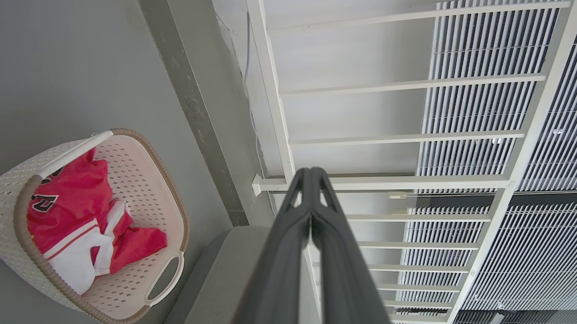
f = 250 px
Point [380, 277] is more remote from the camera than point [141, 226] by 31.3 inches.
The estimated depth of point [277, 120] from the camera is 33.1 inches.
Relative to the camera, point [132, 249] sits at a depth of 18.1 inches.
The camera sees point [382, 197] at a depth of 45.5 inches.
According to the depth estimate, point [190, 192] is 29.5 inches from the camera.
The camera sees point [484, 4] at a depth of 23.7 inches.
